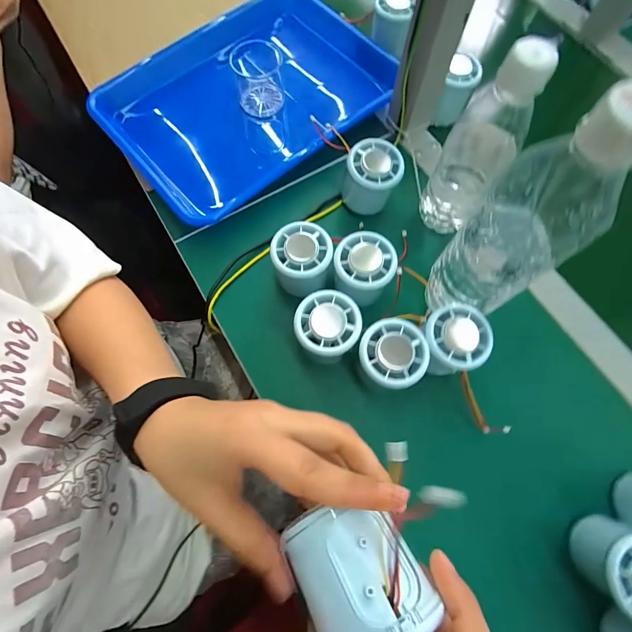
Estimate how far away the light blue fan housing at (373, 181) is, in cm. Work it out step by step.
Edge pixels: (373, 137), (373, 215)
Physical span ≈ 8.2 cm
Apparent span = 215 − 137 = 78 px
Focal length ≈ 340 px
Depth = focal length × physical span / apparent span = 340 × 8.2 / 78 = 35.7 cm
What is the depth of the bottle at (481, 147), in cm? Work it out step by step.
Edge pixels: (549, 38), (430, 228)
Physical span ≈ 19.9 cm
Apparent span = √((549 − 430)² + (228 − 38)²) = 224 px
Depth = focal length × physical span / apparent span = 340 × 19.9 / 224 = 30.2 cm
